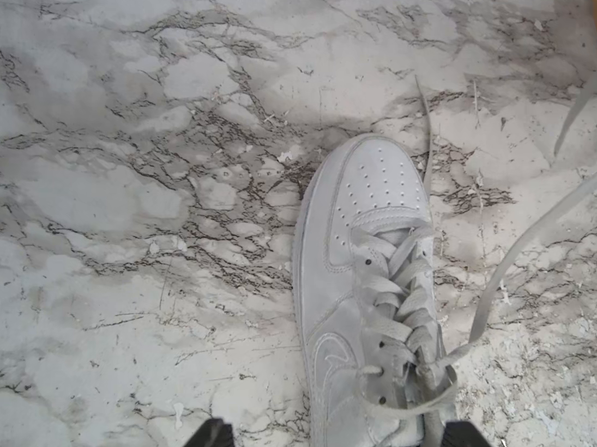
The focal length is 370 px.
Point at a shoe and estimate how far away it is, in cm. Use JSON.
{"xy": [380, 376], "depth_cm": 20.0}
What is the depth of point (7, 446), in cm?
24.0
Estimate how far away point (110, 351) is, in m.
0.26
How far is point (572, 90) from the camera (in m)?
0.37
